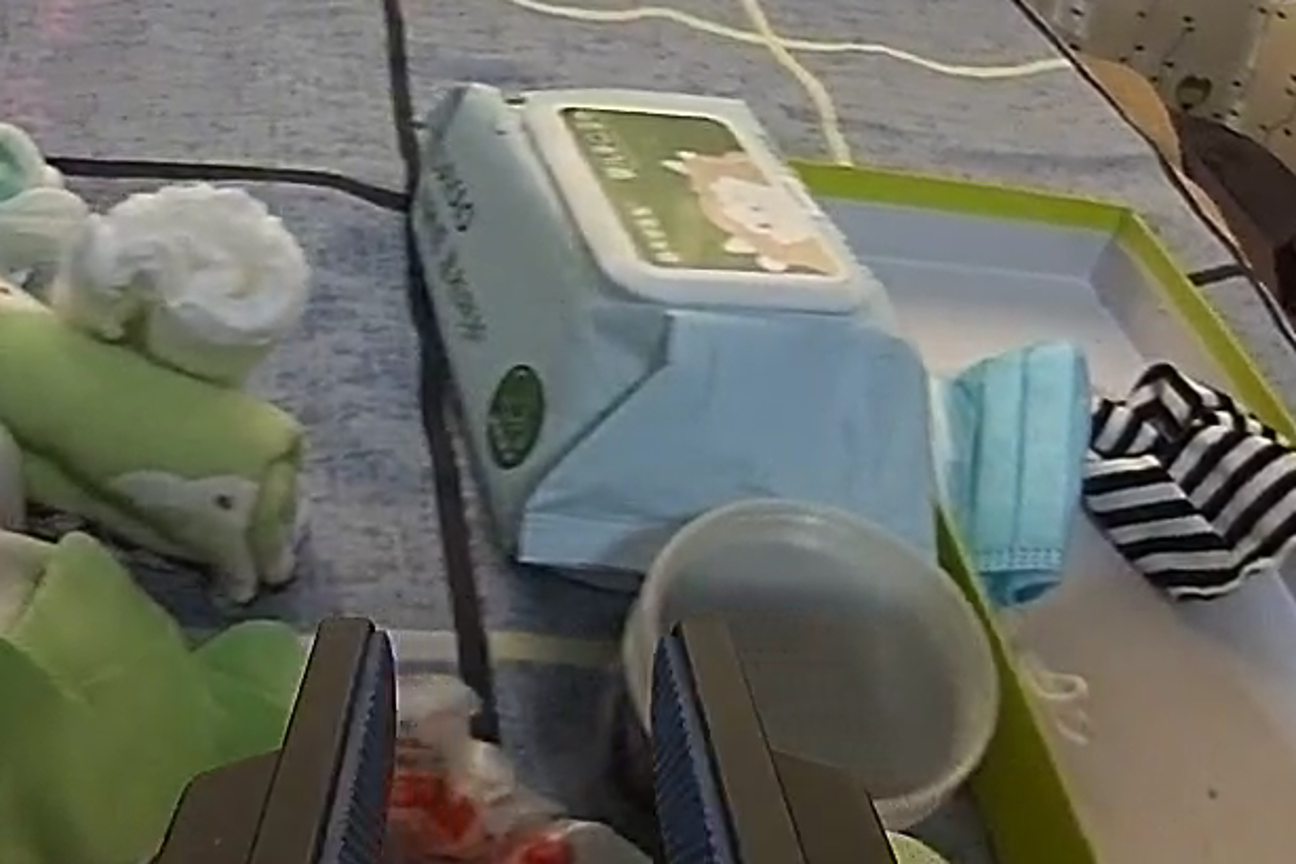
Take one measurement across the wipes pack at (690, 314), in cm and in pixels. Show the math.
Actual span ≈ 11.0 cm
Opposite edges: (442, 340), (885, 295)
Span in the image = √((885 - 442)² + (340 - 295)²) = 445 px
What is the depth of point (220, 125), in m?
0.402
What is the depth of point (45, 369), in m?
0.248
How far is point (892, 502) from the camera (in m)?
0.278
